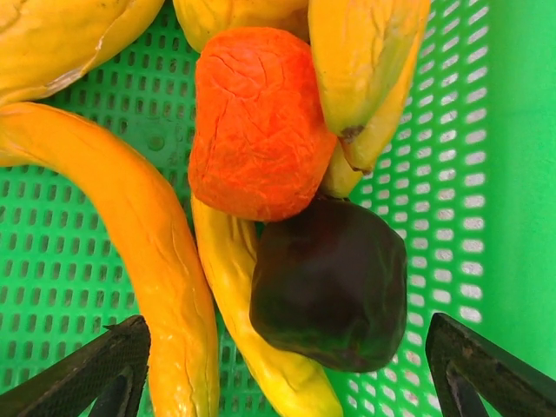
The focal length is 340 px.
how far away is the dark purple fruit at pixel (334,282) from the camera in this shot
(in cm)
10.5 centimetres
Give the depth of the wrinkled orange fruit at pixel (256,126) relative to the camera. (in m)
0.088 metres
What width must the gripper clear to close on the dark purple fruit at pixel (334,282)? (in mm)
52 millimetres
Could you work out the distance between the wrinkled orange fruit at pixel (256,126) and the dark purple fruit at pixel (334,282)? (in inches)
2.1 inches
